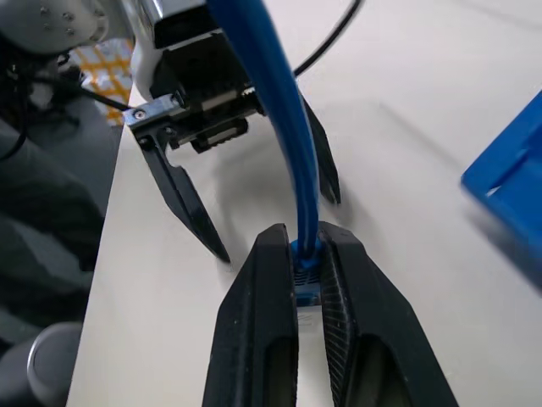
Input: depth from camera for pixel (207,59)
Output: 16cm.
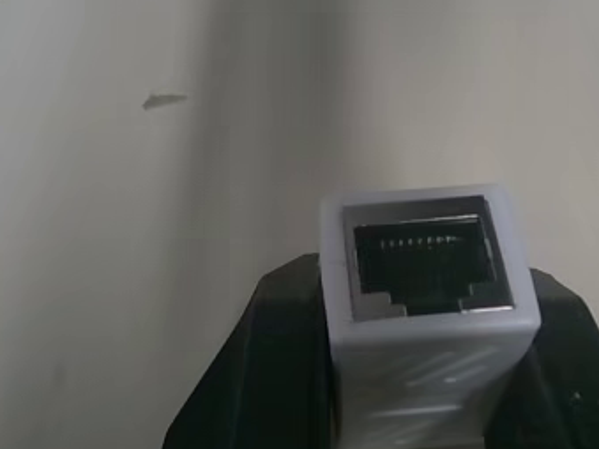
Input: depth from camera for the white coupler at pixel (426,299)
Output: 7cm.
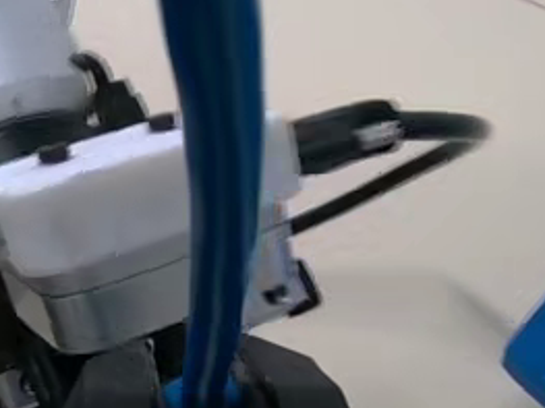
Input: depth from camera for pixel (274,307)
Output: 17cm.
